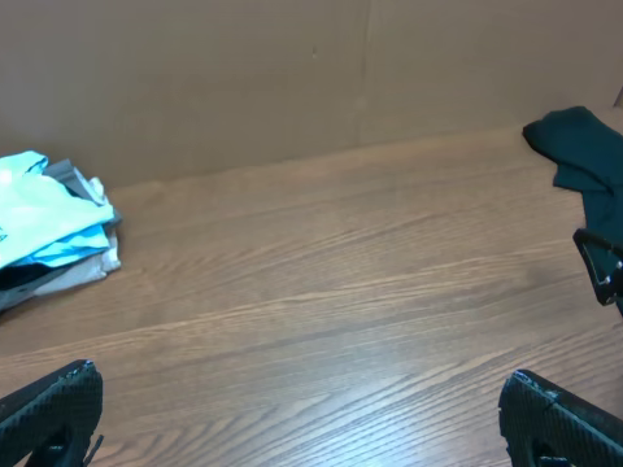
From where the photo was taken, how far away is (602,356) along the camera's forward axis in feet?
1.835

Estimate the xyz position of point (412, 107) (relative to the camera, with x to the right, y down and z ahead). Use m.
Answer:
(0.214, -0.270, 0.903)

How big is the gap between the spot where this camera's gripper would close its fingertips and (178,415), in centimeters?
48.8

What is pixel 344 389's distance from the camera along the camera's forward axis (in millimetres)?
533

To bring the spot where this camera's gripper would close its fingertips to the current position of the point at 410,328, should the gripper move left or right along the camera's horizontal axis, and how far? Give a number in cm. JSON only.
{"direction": "right", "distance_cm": 14.3}

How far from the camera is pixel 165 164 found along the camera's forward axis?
848mm

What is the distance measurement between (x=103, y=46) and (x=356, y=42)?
1.424ft

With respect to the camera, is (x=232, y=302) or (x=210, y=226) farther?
(x=210, y=226)

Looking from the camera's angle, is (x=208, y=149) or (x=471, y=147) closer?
(x=208, y=149)

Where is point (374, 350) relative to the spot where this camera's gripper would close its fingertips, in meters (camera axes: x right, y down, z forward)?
(0.088, 0.125, 0.478)

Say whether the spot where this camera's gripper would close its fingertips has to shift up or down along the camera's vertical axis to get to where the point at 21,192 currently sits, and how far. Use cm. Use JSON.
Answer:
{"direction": "up", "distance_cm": 9.6}

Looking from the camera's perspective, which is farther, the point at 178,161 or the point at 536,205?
the point at 178,161

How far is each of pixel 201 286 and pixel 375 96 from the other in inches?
20.25

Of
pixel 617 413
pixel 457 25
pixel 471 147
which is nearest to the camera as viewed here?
pixel 617 413

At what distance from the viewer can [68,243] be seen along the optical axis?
0.610 m

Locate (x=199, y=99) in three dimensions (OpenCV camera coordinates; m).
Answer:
(-0.207, -0.247, 0.772)

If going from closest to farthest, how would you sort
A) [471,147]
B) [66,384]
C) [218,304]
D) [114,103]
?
[66,384], [218,304], [114,103], [471,147]

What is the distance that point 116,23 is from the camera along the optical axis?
65.0 centimetres

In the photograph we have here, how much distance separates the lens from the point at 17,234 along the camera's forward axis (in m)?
0.583

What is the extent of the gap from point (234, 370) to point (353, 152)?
55.5 cm

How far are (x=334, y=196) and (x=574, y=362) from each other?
47.0 centimetres

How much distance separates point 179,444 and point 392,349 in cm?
29.2

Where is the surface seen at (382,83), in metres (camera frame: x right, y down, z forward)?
(0.142, -0.301, 0.849)

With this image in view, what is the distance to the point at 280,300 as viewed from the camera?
2.099 feet

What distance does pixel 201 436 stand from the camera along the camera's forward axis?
1.625 ft

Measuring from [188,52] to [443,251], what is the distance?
0.544 m

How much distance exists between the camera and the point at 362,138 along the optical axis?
0.927 m
